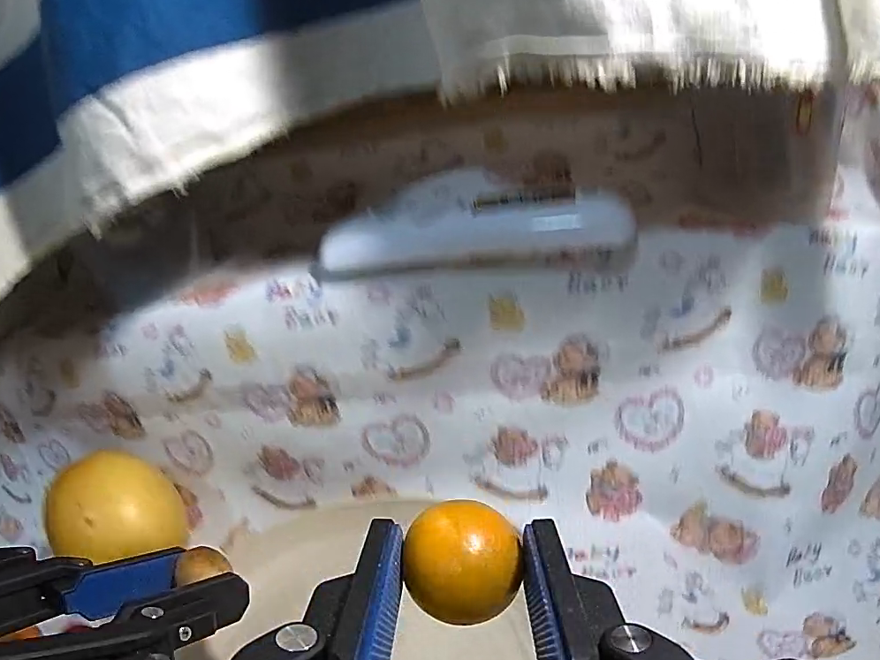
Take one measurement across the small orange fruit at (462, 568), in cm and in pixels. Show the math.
Real span ≈ 2.8 cm
Edge pixels: (462, 500), (462, 625)
Span in the image = 625 - 500 = 125 px
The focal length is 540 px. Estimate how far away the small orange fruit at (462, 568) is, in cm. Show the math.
Depth = focal length × real span / span in the image = 540 × 2.8 / 125 = 12.1 cm
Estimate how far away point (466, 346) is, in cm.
25.1
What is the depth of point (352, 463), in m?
0.293
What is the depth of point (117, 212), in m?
0.174
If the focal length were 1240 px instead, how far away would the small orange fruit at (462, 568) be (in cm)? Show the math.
Depth = focal length × real span / span in the image = 1240 × 2.8 / 125 = 27.8 cm
